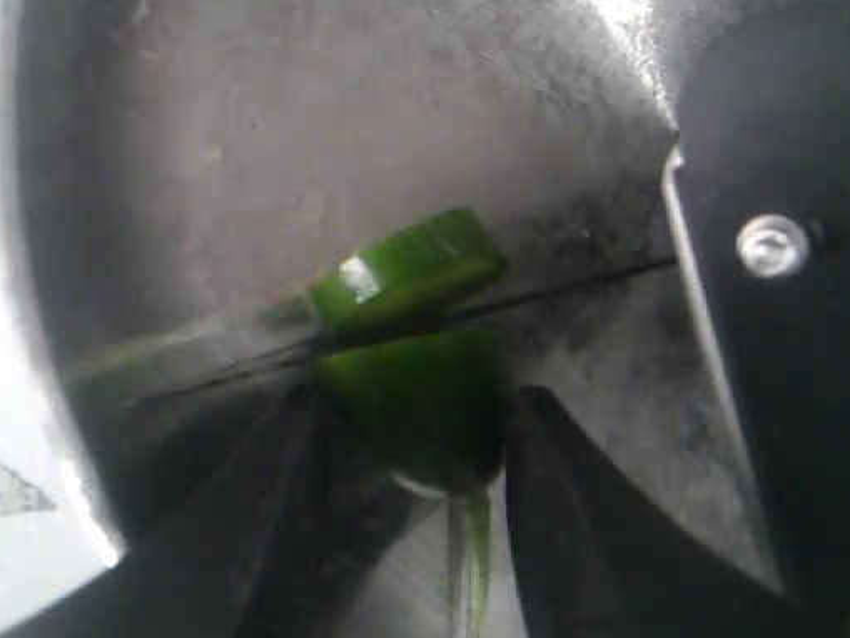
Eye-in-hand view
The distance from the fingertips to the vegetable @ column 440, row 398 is 0.4 inches.
